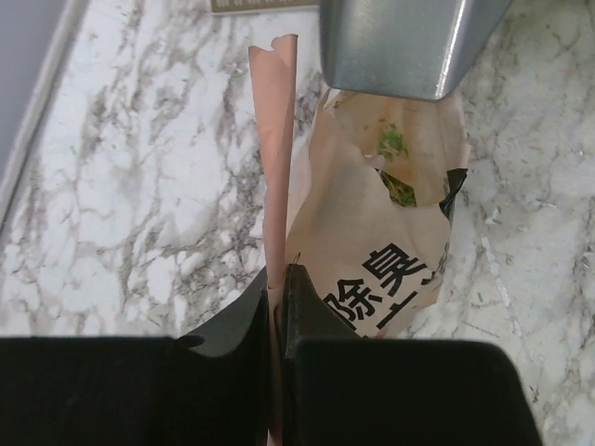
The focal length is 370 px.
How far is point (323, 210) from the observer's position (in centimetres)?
14.7

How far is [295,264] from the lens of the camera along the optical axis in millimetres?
142

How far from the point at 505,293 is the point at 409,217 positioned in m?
0.213

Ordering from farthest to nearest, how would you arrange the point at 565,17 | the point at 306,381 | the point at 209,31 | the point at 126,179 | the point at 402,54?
the point at 126,179, the point at 209,31, the point at 565,17, the point at 402,54, the point at 306,381

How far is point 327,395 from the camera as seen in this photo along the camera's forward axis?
0.030 metres

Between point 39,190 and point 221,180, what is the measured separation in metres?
0.275

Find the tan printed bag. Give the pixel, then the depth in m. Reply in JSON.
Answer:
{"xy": [381, 252], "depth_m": 0.161}

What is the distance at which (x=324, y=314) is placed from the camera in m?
0.092

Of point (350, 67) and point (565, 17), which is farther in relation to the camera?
point (565, 17)

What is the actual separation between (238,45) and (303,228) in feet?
1.044

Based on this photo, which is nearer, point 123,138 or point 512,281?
point 512,281

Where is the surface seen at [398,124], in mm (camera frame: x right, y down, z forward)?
(51, -54, 190)

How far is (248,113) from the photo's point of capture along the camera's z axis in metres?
0.385

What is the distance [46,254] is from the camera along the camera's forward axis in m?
0.476

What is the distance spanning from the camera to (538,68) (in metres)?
0.303

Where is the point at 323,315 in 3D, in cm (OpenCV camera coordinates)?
(0.6, 2.2, 9.1)

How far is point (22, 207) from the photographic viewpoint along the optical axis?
0.490 metres

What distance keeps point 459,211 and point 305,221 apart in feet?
0.744
